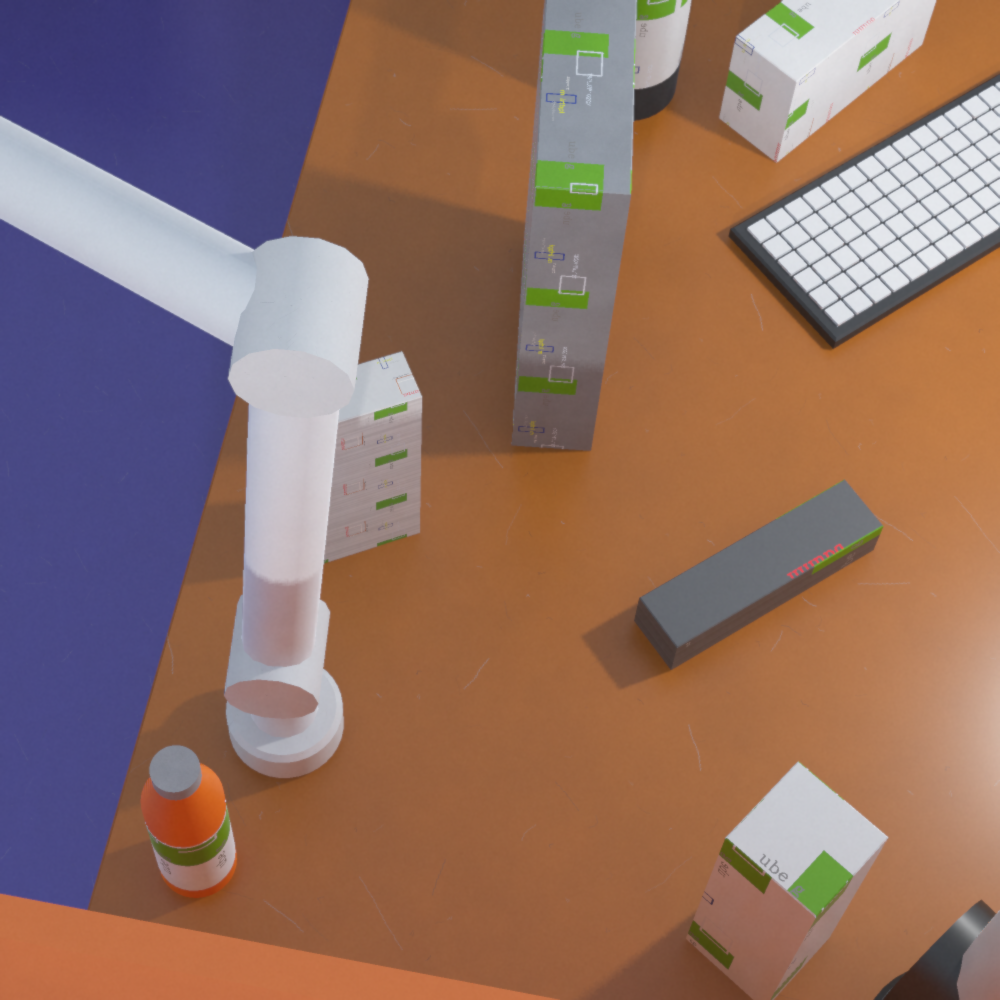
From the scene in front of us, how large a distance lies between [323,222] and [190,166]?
1.088 m

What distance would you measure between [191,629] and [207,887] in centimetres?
19.7

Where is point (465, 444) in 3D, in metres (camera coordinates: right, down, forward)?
(-0.026, -0.041, 1.535)

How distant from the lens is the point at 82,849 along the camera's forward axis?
2.206 meters

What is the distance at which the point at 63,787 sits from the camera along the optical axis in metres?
2.240

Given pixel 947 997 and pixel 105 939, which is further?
pixel 947 997

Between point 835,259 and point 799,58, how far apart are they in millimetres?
159

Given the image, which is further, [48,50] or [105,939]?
[48,50]

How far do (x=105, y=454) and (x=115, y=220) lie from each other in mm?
1474

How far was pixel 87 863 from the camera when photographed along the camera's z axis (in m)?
2.199

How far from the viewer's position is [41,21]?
277.6cm

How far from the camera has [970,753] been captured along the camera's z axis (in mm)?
1429

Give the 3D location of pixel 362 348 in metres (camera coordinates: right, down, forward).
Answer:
(-0.105, -0.116, 1.573)

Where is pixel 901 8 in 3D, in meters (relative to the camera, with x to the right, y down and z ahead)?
(0.323, -0.396, 1.655)

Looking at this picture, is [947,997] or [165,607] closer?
[947,997]

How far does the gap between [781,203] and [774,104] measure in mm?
78

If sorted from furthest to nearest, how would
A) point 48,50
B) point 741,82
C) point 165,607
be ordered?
point 48,50
point 165,607
point 741,82

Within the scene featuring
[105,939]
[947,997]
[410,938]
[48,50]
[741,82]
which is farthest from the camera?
[48,50]

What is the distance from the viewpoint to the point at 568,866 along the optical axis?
1.376 m

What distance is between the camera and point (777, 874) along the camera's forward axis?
46.42 inches

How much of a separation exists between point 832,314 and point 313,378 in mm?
713

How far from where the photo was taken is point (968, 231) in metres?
1.631

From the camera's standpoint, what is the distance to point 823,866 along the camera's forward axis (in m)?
1.182
